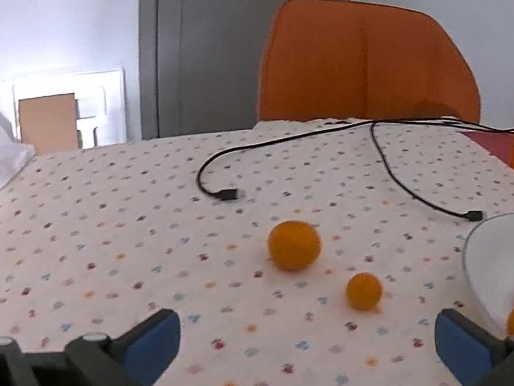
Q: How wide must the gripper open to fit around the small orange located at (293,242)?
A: 38 mm
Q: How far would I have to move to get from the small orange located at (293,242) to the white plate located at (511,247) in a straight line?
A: 188 mm
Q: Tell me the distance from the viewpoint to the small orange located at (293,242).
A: 308 mm
